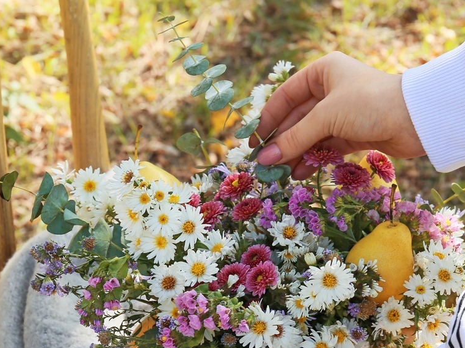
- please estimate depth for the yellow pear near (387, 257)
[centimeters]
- 77.1 centimeters
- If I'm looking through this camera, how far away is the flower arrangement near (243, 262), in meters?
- 0.761 meters
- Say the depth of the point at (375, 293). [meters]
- 0.763 meters
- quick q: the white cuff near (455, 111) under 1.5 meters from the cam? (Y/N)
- Y
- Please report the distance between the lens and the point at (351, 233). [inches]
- 31.8 inches
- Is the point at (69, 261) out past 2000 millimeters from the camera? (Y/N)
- N
